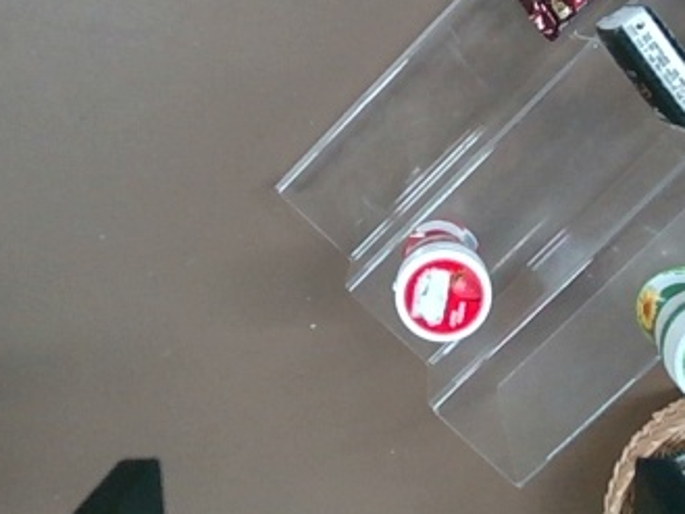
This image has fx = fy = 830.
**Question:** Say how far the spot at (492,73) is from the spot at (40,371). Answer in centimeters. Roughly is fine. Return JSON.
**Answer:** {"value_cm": 40}

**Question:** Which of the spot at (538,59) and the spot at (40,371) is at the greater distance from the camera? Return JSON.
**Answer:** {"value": "spot at (40,371)"}

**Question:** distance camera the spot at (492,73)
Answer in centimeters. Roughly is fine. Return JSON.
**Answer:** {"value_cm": 58}

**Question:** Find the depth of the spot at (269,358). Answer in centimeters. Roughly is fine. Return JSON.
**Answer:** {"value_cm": 65}

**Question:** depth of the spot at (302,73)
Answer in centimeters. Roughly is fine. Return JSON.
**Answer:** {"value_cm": 59}

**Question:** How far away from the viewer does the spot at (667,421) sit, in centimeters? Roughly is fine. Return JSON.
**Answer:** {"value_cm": 60}

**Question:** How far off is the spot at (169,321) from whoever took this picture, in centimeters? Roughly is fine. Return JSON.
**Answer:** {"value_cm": 65}

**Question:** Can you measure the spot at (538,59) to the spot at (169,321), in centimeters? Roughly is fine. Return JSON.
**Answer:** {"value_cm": 34}

